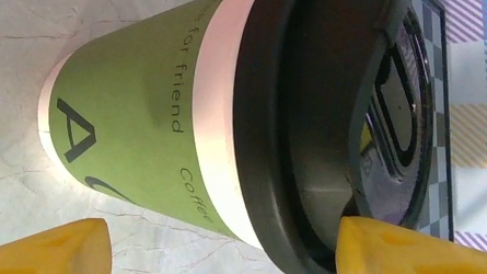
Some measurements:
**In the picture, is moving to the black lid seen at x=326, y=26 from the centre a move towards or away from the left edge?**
away from

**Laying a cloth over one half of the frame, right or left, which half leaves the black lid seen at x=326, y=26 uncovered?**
left

